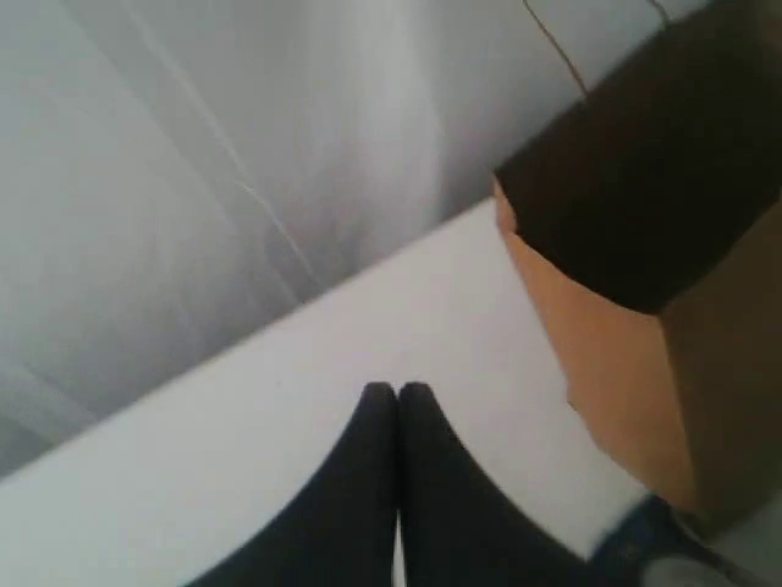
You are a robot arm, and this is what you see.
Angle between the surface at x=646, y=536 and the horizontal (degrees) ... 13°
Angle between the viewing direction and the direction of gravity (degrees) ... 46°
